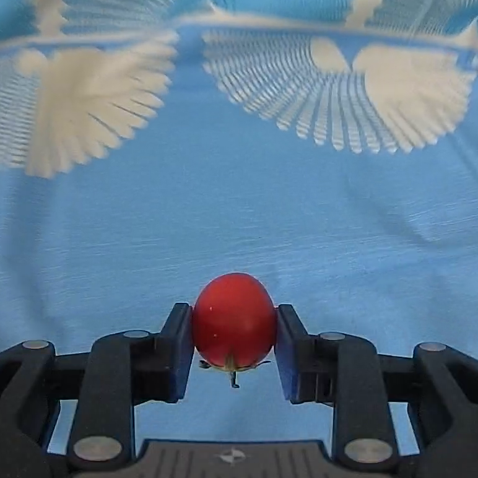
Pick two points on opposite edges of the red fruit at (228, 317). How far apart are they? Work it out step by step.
Real span ≈ 2.7 cm
Endpoints: (201, 291), (266, 355)
Span in pixels = √((266 - 201)² + (355 - 291)²) = 91 px
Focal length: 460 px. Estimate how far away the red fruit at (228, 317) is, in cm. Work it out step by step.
Distance from the camera = focal length × real span / span in pixels = 460 × 2.7 / 91 = 13.6 cm
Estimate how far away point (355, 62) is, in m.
0.402
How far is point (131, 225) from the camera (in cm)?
29.8
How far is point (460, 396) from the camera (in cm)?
7.0
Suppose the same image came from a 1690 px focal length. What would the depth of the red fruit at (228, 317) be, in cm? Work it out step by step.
Distance from the camera = focal length × real span / span in pixels = 1690 × 2.7 / 91 = 50.1 cm
